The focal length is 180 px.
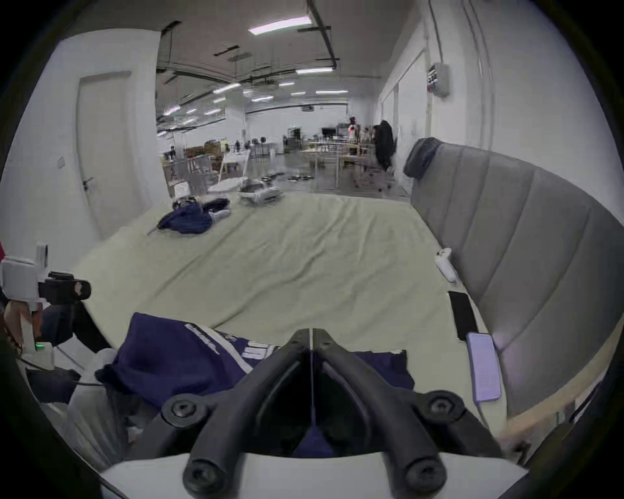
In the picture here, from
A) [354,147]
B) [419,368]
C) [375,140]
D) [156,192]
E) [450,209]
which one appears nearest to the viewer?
[419,368]

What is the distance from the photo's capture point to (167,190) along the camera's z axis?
6.731 feet

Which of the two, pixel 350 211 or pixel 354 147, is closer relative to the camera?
pixel 350 211

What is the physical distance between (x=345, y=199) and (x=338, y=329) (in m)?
0.812

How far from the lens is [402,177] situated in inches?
123.97

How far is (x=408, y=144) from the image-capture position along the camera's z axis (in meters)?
2.698

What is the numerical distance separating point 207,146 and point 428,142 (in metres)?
5.636

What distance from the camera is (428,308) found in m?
0.371

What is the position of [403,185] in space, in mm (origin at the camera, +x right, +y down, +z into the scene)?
(1742, -1251, 3129)

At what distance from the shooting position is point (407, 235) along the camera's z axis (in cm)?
65.9

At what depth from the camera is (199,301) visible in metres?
0.401

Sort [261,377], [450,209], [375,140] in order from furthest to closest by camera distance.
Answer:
[375,140] → [450,209] → [261,377]

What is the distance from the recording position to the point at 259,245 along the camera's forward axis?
614 mm

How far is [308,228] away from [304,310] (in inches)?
15.29

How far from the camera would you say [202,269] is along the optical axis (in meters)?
0.505

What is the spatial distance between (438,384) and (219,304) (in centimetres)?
49.6

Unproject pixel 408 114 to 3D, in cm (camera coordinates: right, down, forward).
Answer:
(175.3, -249.1, 247.9)

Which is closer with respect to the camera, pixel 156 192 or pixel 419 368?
pixel 419 368

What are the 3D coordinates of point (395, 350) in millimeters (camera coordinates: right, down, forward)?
(158, 190, 297)

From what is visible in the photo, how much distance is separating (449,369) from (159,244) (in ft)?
3.488

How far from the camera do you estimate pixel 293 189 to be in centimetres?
298.9

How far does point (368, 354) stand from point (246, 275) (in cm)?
36.3

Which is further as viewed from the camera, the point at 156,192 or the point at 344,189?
the point at 344,189
